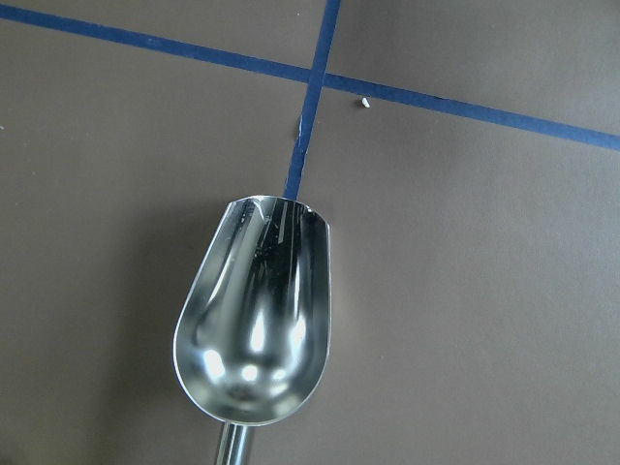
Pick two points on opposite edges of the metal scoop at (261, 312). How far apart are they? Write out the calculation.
Physical span ~ 15.8 cm
Edges: (221, 432), (298, 203)
Span in the image = sqrt((298 - 221)**2 + (432 - 203)**2) = 242 px
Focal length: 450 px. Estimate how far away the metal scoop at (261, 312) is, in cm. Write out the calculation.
Distance = focal length * physical span / span in the image = 450 * 15.8 / 242 = 29.4 cm
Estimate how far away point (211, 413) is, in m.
0.280
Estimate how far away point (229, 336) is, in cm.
29.7
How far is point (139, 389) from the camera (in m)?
0.325
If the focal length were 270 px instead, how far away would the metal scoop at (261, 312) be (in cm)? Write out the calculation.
Distance = focal length * physical span / span in the image = 270 * 15.8 / 242 = 17.6 cm
